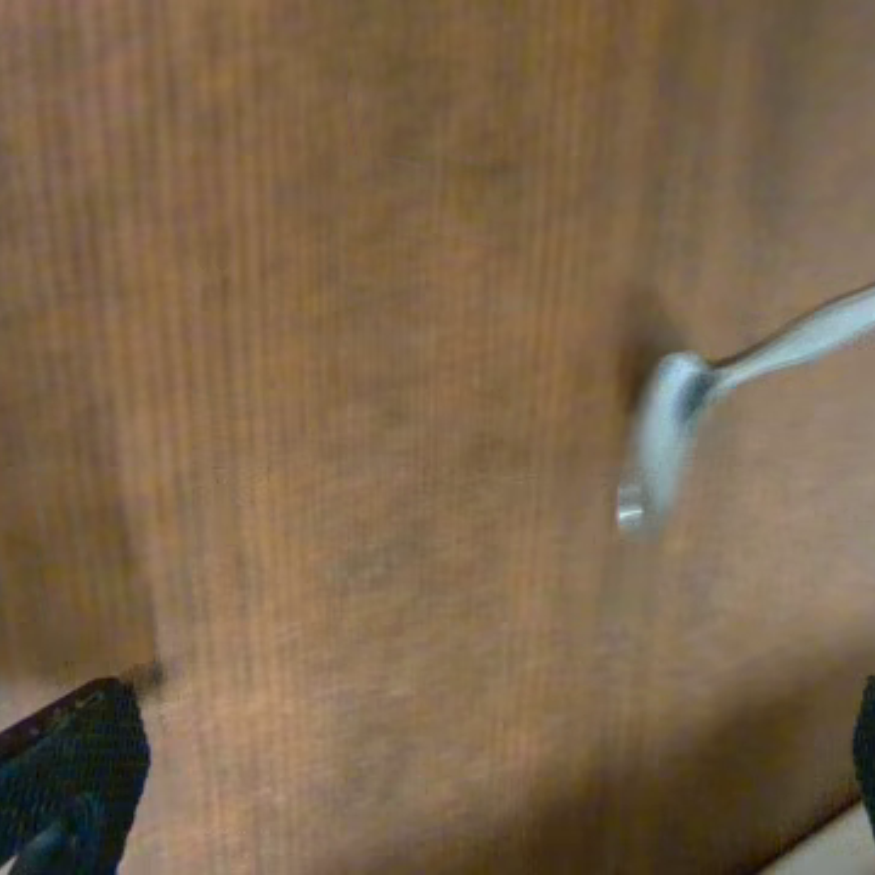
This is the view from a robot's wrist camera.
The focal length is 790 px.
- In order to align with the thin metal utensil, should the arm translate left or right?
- right
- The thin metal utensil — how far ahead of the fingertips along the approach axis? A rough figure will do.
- 6 cm
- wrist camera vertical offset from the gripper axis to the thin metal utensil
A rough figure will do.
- 2 cm up
